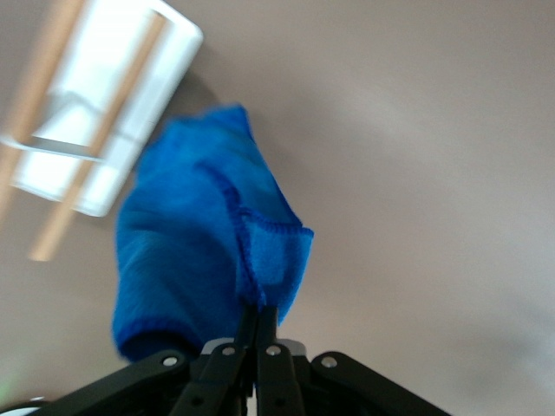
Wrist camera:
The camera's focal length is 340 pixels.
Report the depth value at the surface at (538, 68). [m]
0.426 m

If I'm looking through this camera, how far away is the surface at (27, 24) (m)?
0.297 m

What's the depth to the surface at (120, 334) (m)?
0.138 m

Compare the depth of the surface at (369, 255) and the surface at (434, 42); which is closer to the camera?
The surface at (434, 42)

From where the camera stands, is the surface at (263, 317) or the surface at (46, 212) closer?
The surface at (263, 317)

